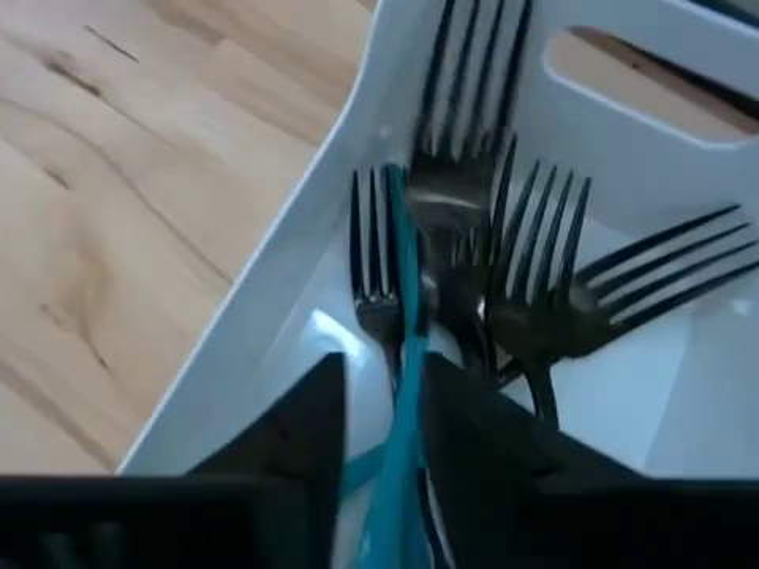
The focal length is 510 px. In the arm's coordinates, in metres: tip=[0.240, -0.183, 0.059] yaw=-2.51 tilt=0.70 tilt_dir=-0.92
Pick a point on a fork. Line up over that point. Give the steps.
Fork: at (521, 313)
Where the gripper would land: (374, 402)
Gap right in the image ≈ 0.046 m
Gap up in the image ≈ 0.025 m
Image right, in the arm's axes = (cos(yaw), sin(yaw)) = (cos(-2.51), sin(-2.51)) = (-0.807, -0.590)
Image up, in the arm's axes = (-sin(yaw), cos(yaw)) = (0.590, -0.807)
Move = gap right × image right + gap up × image up = 0.046 × (-0.807, -0.590) + 0.025 × (0.590, -0.807) = (-0.022, -0.047) m
New position = tip + move = (0.240, -0.183) + (-0.022, -0.047) = (0.218, -0.230) m
Distance to move = √((-0.022)² + (-0.047)²) = 0.052 m
Lined up before moving (within 0.02 m)? 0.052 ≥ 0.02, so no
